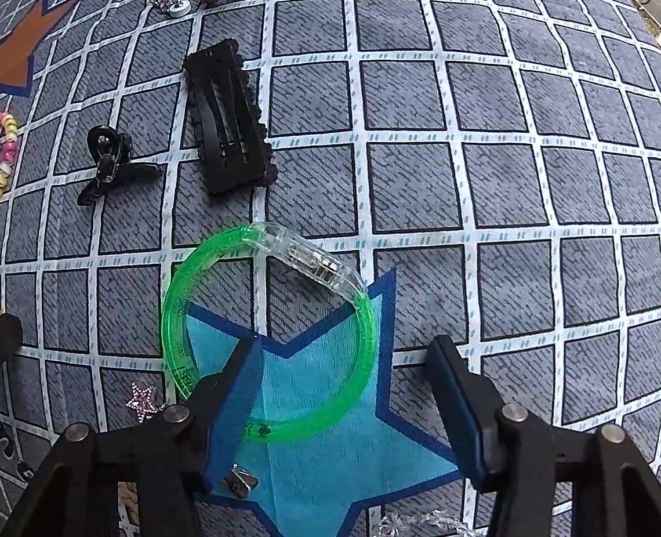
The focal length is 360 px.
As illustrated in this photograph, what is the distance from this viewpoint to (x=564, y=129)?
13.2cm

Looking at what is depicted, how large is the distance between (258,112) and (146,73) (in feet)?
0.24

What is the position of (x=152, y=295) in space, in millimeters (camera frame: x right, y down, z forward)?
(-72, 11, 132)

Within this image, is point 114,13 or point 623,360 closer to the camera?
point 623,360

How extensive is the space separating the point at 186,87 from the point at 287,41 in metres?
0.05

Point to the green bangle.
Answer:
(269,329)

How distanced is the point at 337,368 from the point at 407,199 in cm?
6.8

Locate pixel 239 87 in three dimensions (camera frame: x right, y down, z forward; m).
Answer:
(-0.040, -0.077, 0.135)

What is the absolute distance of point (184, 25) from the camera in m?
0.15

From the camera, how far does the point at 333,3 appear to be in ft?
0.47

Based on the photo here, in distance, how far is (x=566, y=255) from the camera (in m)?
0.13

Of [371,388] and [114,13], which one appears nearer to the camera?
[371,388]

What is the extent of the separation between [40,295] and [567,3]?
1.138 feet

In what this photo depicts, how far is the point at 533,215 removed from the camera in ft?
0.42

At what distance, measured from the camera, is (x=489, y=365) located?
124 millimetres

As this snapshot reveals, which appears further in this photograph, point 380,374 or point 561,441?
point 380,374

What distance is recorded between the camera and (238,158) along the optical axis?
0.425 ft

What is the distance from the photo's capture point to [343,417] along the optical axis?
0.12 meters
